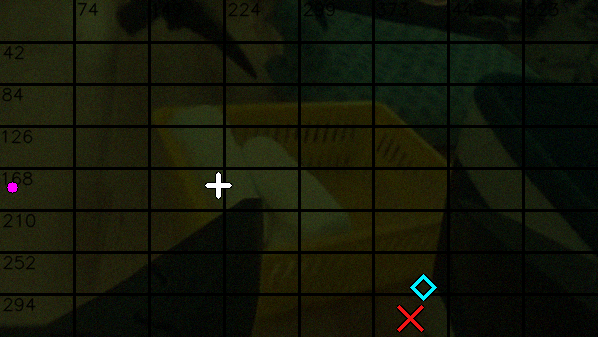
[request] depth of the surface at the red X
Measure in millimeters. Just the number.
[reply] 278
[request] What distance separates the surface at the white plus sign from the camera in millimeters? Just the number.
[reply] 263
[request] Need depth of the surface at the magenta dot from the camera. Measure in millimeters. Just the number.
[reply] 288
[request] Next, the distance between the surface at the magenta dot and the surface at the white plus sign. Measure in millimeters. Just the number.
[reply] 115
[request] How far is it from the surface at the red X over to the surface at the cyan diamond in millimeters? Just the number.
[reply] 27
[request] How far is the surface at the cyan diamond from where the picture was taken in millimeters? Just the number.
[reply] 299
